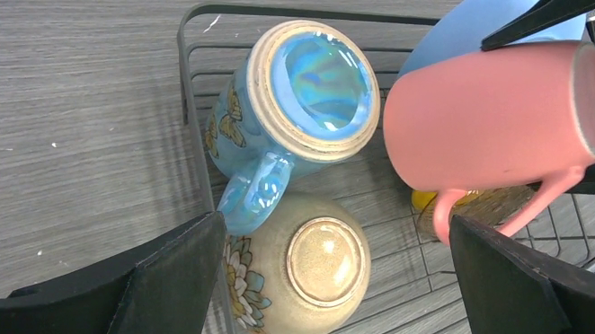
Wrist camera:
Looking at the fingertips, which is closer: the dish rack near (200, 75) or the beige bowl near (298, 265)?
the beige bowl
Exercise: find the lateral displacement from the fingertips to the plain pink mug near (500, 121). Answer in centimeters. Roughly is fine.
8 cm to the right
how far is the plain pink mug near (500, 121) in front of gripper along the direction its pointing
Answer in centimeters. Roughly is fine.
approximately 5 cm
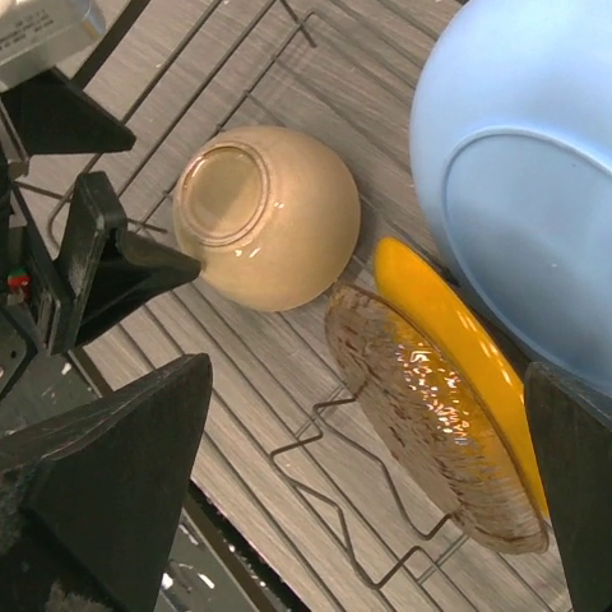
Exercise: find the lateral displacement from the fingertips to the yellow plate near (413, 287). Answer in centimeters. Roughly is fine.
2 cm to the right
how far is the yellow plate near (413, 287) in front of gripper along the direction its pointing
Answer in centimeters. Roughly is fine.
approximately 6 cm
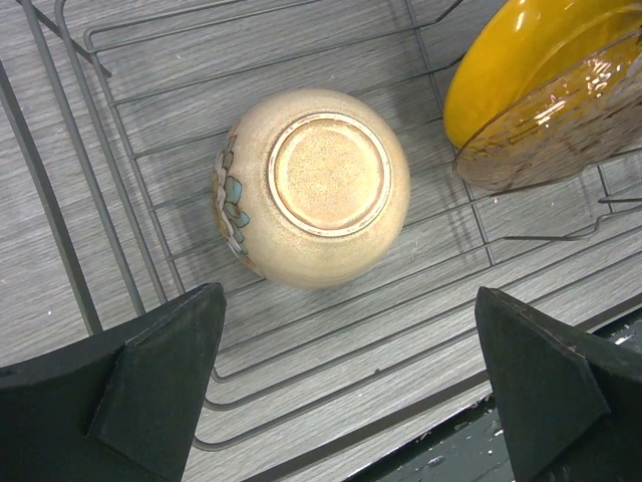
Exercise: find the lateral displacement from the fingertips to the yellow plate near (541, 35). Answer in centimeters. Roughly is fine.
9 cm to the right
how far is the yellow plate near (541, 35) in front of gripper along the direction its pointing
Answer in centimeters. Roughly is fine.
approximately 13 cm
